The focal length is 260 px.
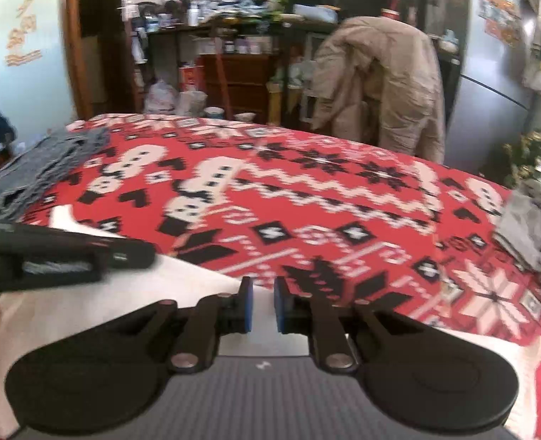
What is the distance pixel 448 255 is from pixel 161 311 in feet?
0.799

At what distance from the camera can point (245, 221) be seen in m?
0.236

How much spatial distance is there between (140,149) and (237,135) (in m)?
0.147

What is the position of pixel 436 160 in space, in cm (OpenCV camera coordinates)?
(66.5, -23.7, 88.3)

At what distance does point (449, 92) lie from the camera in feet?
3.381

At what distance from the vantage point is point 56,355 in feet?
0.138

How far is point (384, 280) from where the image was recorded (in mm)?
190

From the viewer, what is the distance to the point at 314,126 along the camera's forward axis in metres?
1.159

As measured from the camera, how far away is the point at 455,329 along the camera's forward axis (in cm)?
15.0

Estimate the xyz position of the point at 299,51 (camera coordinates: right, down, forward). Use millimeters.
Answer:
(202, -1131, 1500)

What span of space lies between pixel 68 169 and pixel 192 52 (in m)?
2.092

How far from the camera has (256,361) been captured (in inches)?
2.18

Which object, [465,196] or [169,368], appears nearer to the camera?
[169,368]

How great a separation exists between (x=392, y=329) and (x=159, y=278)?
0.153 metres

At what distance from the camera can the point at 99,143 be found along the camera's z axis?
1.110 feet

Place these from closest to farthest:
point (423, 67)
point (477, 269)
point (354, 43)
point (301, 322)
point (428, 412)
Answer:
1. point (428, 412)
2. point (301, 322)
3. point (477, 269)
4. point (423, 67)
5. point (354, 43)

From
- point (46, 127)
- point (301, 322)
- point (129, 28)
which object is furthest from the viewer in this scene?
point (129, 28)

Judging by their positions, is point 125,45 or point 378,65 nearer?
point 378,65

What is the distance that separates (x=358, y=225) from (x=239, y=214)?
11.2 cm

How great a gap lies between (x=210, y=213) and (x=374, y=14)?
174.4 centimetres

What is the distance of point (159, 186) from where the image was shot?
0.272 metres

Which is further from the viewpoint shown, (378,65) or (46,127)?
(46,127)

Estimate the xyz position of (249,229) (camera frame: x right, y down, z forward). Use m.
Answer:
(-0.019, 0.008, 0.229)
